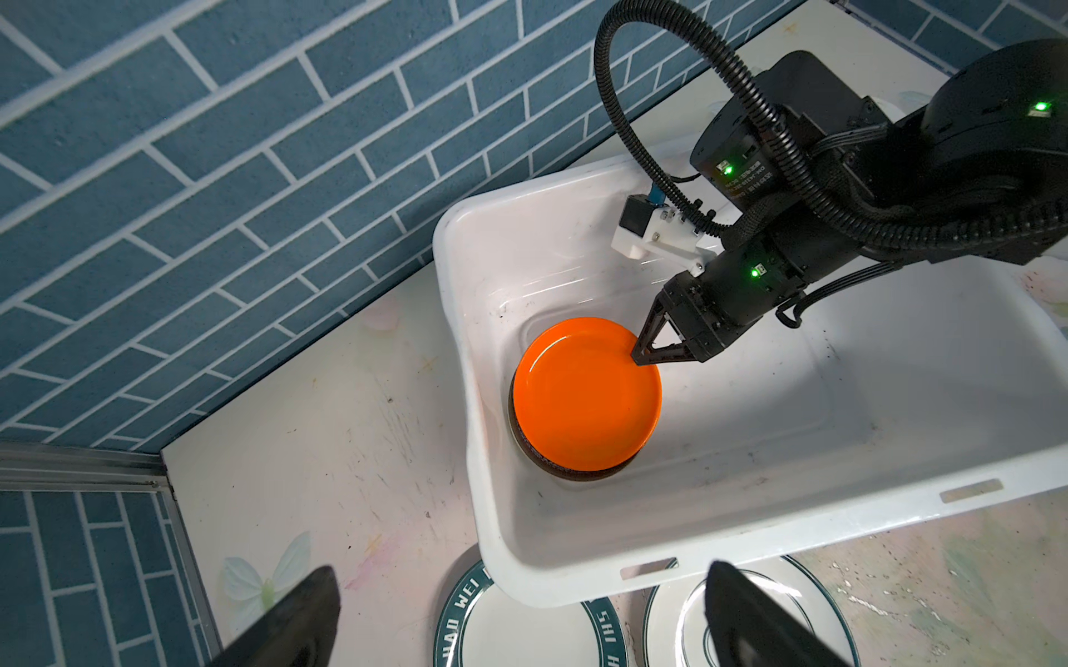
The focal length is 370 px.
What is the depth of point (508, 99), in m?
0.405
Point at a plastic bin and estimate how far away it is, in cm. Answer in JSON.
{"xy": [884, 418], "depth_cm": 37.5}
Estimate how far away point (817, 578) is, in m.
0.354
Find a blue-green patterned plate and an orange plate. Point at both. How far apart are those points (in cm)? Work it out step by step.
Blue-green patterned plate: pixel (491, 631), depth ≈ 36.6 cm
Orange plate: pixel (584, 397), depth ≈ 39.8 cm
Offset across the image ≈ 23.1 cm
Depth offset = 39.8 − 36.6 = 3.2 cm
Distance = √(offset across the image² + depth offset²) = √(23.1² + 3.2²) = 23.3 cm
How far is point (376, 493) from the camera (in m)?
0.423
